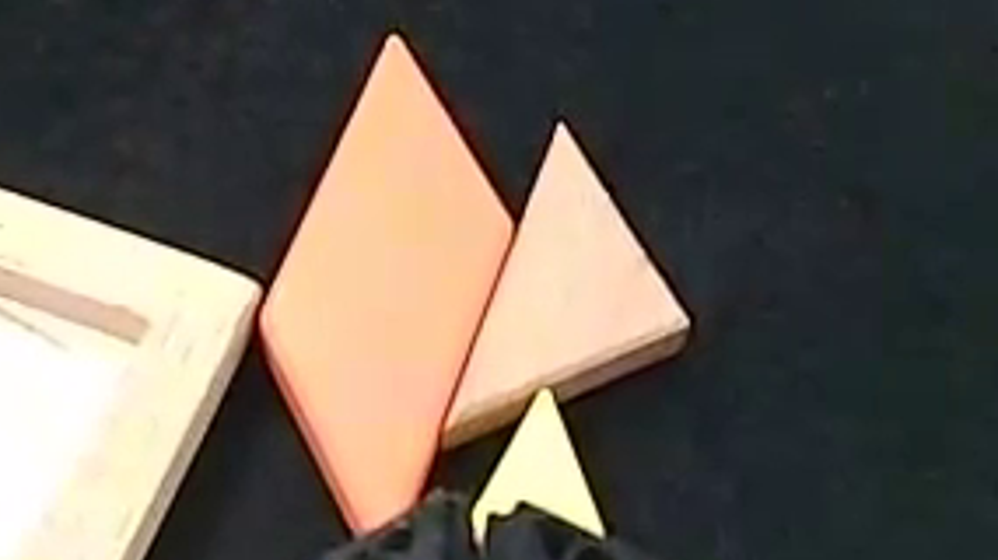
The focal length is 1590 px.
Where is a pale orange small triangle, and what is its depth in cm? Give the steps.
Position in the image: (583, 313)
Edge pixels: (500, 284), (673, 349)
Size in the image = √((673 − 500)² + (349 − 284)²) = 185 px
Real size ≈ 2.2 cm
Distance = focal length × real size / size in the image = 1590 × 2.2 / 185 = 18.9 cm
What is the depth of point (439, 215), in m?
0.194
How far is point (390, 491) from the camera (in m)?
0.176
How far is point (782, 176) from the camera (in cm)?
21.4
